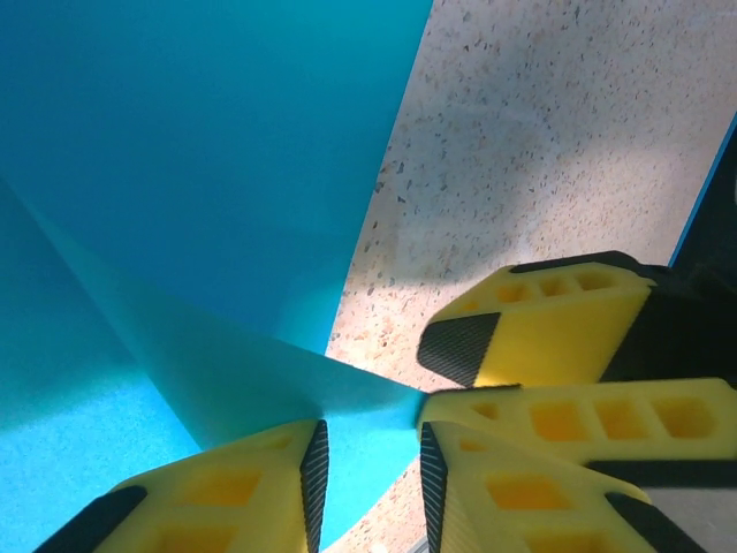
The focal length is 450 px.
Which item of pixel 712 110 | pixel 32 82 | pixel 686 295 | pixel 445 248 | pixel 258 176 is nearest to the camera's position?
pixel 32 82

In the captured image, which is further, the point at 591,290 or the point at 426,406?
the point at 591,290

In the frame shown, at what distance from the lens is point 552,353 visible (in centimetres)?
13.0

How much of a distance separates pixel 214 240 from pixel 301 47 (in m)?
0.046

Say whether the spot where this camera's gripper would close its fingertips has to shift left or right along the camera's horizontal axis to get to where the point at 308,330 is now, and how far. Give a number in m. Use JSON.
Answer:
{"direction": "left", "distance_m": 0.019}

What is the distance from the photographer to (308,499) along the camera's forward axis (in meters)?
0.071

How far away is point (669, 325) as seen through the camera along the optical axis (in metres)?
0.124

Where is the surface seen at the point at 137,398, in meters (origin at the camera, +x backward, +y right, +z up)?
(-0.099, -0.052, -0.027)

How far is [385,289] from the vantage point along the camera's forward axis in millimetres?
151

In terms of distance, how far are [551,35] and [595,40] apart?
0.129 ft

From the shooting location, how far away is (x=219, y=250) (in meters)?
0.101

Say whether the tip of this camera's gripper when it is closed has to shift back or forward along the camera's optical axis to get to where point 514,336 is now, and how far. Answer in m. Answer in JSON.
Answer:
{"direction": "forward", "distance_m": 0.035}

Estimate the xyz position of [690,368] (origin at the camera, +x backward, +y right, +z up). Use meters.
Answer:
(-0.129, 0.094, -0.027)

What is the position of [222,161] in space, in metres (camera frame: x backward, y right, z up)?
(-0.094, -0.031, 0.024)

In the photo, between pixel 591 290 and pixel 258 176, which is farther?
pixel 591 290

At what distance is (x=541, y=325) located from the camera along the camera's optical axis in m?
0.126

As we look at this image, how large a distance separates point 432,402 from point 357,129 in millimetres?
70

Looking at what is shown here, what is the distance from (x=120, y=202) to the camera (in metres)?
0.083

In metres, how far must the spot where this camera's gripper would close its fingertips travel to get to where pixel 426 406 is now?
0.016

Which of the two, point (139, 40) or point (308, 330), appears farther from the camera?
point (308, 330)

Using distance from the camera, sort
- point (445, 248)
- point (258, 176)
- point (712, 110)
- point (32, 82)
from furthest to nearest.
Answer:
point (712, 110) → point (445, 248) → point (258, 176) → point (32, 82)

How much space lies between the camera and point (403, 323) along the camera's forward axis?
0.548 feet

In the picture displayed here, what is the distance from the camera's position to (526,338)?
0.128 metres

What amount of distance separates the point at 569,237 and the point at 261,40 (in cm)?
21.3

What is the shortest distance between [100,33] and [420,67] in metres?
0.079

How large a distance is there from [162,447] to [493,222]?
14.2 cm

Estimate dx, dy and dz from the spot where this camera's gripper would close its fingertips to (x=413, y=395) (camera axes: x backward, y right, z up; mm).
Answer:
(-8, 9, 7)
